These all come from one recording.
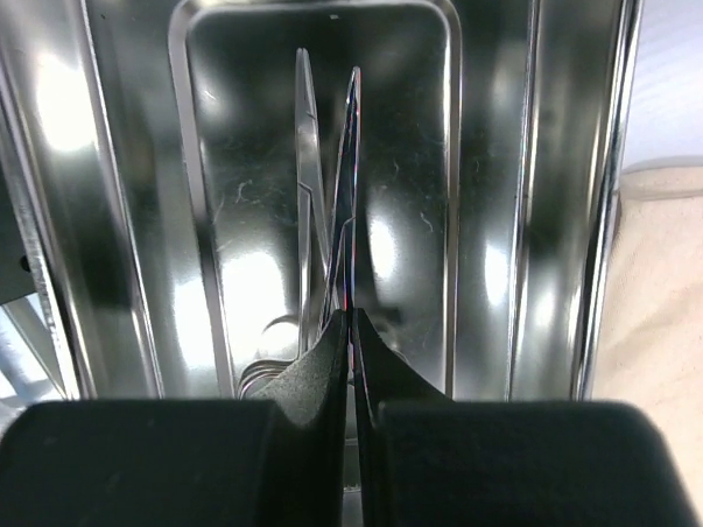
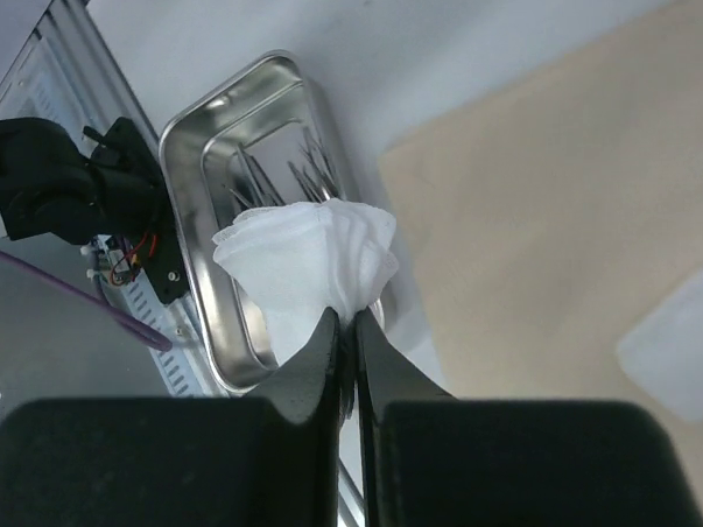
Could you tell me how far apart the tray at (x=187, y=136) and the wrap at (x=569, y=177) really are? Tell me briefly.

About 0.315 metres.

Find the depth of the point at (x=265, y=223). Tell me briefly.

Roughly 0.146 metres from the viewpoint.

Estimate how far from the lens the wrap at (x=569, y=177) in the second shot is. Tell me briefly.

Approximately 0.281 metres.

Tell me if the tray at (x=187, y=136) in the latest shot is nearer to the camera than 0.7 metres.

yes

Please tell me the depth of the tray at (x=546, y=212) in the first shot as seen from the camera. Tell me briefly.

Approximately 0.163 metres.

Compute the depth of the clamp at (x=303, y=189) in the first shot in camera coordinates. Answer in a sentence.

It's roughly 0.156 metres from the lens.

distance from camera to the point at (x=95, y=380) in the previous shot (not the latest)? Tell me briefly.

0.169 metres from the camera.

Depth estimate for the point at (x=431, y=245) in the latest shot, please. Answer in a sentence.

It's about 0.323 metres away.

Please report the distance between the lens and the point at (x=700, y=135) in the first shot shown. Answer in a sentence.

The camera is 0.159 metres from the point at (x=700, y=135) in the first shot shown.

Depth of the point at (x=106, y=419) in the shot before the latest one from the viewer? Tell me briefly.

About 0.034 metres from the camera.

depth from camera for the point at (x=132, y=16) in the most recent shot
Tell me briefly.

Approximately 0.476 metres.

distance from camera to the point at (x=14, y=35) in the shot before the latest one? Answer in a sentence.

The depth is 0.136 metres.

